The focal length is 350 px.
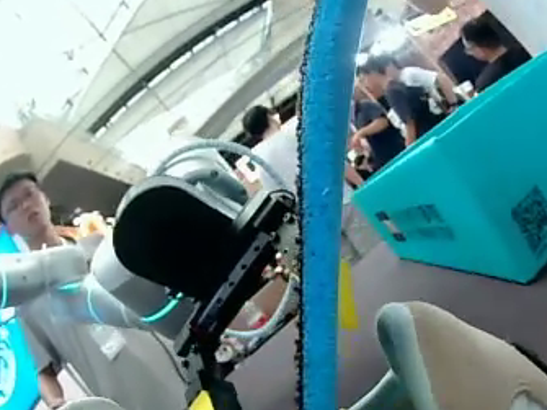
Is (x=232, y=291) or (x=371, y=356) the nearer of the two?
(x=232, y=291)

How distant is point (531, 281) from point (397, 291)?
23.2 cm

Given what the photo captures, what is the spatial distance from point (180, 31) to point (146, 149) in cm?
236.5

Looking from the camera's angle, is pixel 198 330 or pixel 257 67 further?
pixel 257 67

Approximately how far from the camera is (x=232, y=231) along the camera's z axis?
22.9 centimetres

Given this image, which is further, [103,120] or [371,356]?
[103,120]

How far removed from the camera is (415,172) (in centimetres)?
29.2

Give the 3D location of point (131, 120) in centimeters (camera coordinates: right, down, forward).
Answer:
(-265.4, -168.8, 595.3)

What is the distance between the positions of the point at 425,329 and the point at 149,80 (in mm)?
6498

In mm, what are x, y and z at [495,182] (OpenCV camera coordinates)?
(165, -26, 223)

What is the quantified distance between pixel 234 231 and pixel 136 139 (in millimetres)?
6700

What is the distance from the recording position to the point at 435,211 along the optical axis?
0.31 m

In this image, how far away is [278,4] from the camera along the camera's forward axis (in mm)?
5707

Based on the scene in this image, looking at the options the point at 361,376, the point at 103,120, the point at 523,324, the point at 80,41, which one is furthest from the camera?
the point at 103,120

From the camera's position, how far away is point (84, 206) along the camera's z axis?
229.82 inches

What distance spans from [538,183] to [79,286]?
718 millimetres

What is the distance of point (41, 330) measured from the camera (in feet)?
2.76

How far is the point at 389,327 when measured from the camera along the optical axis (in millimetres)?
90

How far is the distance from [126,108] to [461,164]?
6492 mm

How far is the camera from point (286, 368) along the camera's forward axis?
503 mm

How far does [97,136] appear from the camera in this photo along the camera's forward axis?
18.894 ft

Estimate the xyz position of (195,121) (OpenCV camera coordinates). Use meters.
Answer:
(-1.566, -1.693, 6.617)

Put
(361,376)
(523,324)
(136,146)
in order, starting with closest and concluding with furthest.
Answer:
(523,324), (361,376), (136,146)
